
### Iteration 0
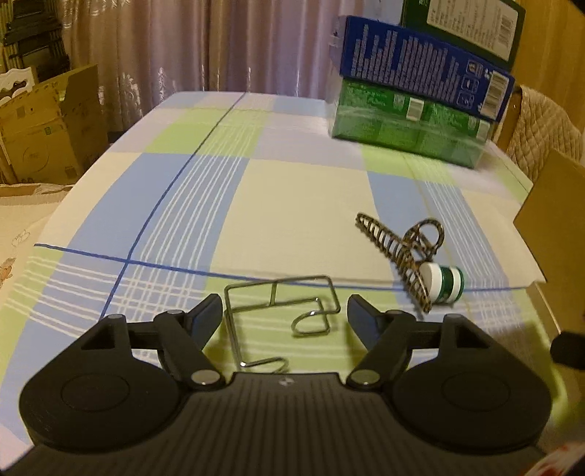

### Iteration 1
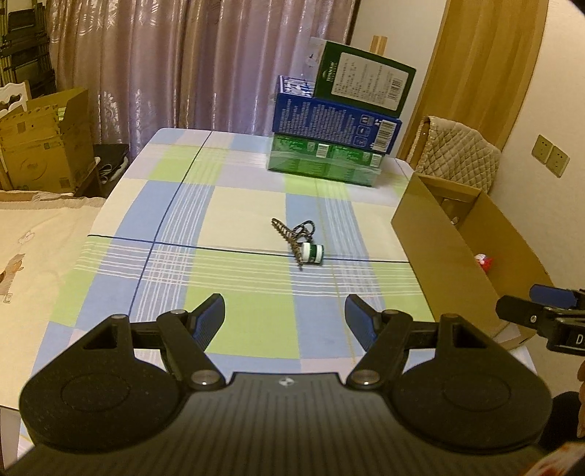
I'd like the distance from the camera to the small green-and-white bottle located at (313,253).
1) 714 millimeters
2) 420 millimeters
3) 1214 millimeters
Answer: 2
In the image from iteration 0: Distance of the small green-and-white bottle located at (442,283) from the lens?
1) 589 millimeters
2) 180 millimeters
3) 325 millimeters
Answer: 2
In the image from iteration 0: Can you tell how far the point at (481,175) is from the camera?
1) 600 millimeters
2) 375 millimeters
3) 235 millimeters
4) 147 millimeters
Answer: 2
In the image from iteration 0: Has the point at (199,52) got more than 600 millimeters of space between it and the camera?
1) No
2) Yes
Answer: 2
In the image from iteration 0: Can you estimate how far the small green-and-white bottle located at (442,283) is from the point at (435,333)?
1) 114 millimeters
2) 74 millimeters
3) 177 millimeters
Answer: 1
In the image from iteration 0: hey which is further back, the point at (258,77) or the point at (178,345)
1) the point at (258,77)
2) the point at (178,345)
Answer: 1
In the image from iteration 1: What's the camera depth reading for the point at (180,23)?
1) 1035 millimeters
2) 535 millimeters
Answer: 1
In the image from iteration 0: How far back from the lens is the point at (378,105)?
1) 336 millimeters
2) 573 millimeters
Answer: 1
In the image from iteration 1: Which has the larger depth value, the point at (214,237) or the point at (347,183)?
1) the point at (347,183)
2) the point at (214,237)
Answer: 1
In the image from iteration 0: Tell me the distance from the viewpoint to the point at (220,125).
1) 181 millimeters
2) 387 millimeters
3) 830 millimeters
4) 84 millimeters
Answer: 2
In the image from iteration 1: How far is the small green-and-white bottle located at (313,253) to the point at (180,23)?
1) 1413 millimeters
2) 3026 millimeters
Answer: 1
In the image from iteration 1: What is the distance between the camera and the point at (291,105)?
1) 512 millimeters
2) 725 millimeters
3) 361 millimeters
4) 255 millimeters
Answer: 1
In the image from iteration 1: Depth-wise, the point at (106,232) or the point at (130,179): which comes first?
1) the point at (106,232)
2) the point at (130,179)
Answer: 1
